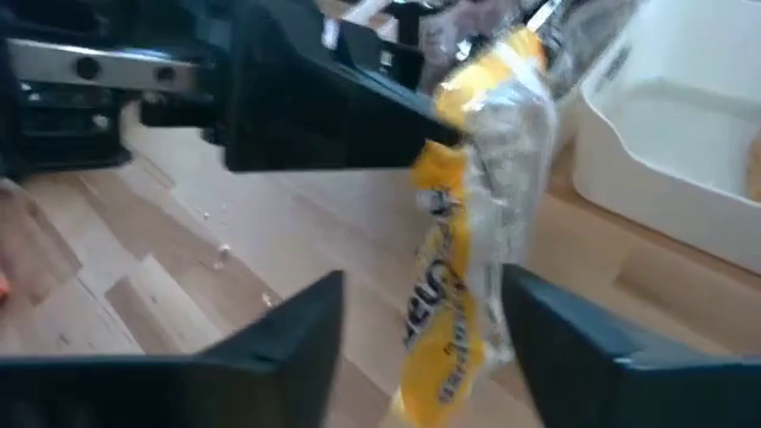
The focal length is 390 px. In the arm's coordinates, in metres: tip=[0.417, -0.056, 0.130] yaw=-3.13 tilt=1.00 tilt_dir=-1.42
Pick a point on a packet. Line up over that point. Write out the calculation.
Packet: at (476, 238)
Where the gripper would land: (432, 305)
Gap right in the image ≈ 0.016 m
Gap up in the image ≈ 0.013 m
Image right, in the arm's axes = (cos(yaw), sin(yaw)) = (cos(-3.13), sin(-3.13)) = (-1.000, -0.012)
Image up, in the arm's axes = (-sin(yaw), cos(yaw)) = (0.012, -1.000)
Move = gap right · image right + gap up · image up = 0.016 · (-1.000, -0.012) + 0.013 · (0.012, -1.000) = (-0.016, -0.013) m
Goal = tip + move = (0.417, -0.056) + (-0.016, -0.013) = (0.401, -0.069) m
Distance to move = √((-0.016)² + (-0.013)²) = 0.021 m
Already lined up (within 0.02 m)? 0.021 ≥ 0.02, so no
